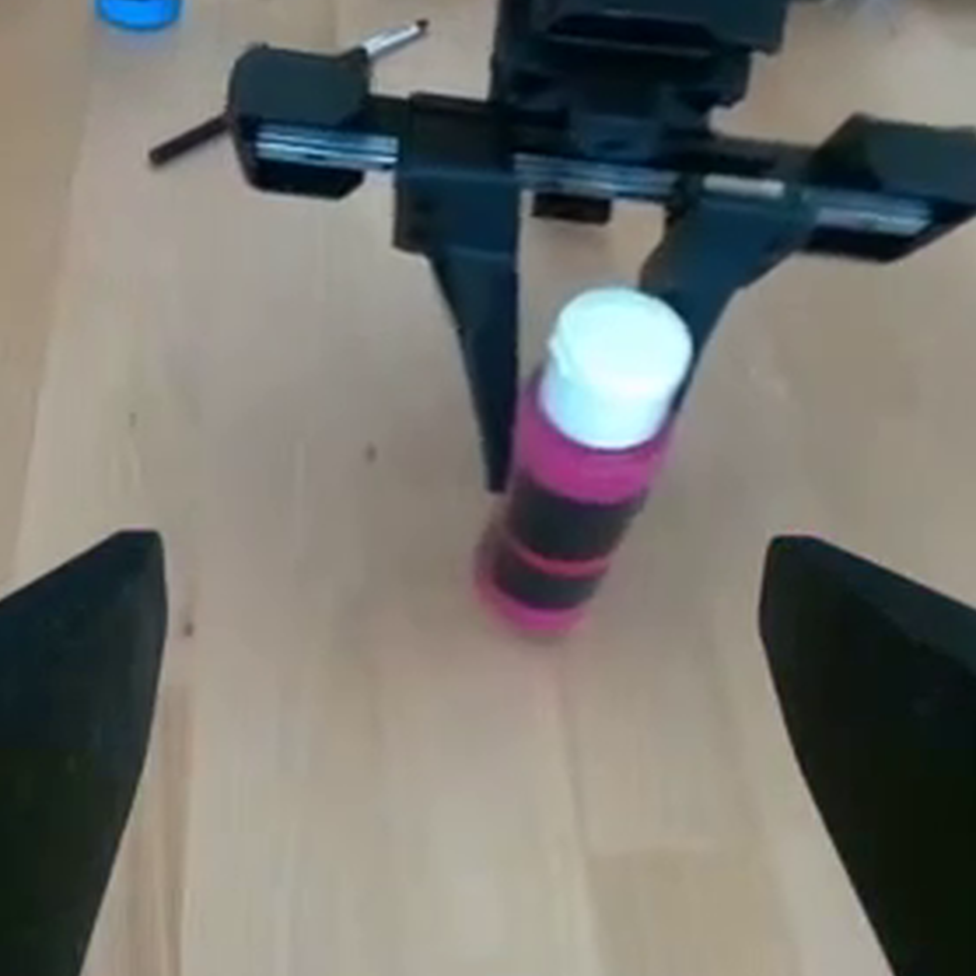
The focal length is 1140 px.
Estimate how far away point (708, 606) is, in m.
0.316
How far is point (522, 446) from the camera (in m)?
0.245
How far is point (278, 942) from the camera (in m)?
0.248
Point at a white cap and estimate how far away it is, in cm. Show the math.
Position in the image: (620, 351)
Edges: (583, 446), (643, 297)
Size in pixels = sqrt((643 - 583)**2 + (446 - 297)**2) = 161 px
Actual size ~ 3.3 cm
Distance from the camera = focal length * actual size / size in pixels = 1140 * 3.3 / 161 = 23.4 cm
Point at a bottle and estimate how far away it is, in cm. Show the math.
Position in the image: (596, 414)
Edges: (516, 441), (653, 482)
Size in pixels = sqrt((653 - 516)**2 + (482 - 441)**2) = 143 px
Actual size ~ 3.0 cm
Distance from the camera = focal length * actual size / size in pixels = 1140 * 3.0 / 143 = 23.9 cm
